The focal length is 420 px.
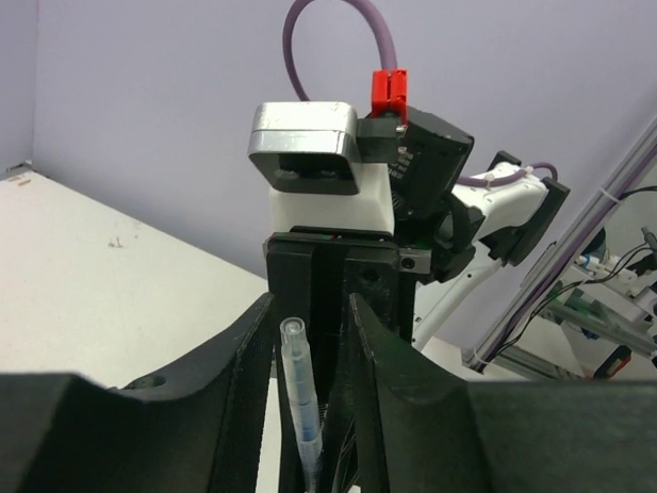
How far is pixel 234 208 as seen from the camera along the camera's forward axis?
84.0 centimetres

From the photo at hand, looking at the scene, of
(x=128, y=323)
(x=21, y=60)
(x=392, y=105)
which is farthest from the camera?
(x=21, y=60)

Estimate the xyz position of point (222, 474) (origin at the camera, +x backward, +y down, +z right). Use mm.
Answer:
(-68, 38, -18)

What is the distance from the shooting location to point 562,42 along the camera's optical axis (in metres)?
0.605

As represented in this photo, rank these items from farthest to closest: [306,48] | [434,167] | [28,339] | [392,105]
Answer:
[306,48] > [28,339] > [434,167] > [392,105]

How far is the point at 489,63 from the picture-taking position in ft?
2.092

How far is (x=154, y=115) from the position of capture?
2.593ft

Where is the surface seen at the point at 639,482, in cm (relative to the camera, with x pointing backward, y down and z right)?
(-2.9, 1.7, 2.2)

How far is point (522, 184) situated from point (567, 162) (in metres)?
0.313

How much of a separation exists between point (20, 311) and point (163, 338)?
0.191 m

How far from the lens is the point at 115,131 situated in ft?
2.688

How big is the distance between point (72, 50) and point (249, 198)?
419 mm

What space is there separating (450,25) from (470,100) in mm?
116

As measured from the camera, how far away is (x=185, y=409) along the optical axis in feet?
0.173

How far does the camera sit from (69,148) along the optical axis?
0.856 m

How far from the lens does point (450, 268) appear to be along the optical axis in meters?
0.316

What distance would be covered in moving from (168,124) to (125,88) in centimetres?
10.1

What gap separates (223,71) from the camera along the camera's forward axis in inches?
28.82

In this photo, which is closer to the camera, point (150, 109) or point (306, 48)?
point (306, 48)

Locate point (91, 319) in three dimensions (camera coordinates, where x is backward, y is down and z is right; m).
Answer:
(-0.601, 0.107, -0.347)

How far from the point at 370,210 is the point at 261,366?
97mm

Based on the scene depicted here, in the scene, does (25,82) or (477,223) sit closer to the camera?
(477,223)

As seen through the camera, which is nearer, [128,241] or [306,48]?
[306,48]
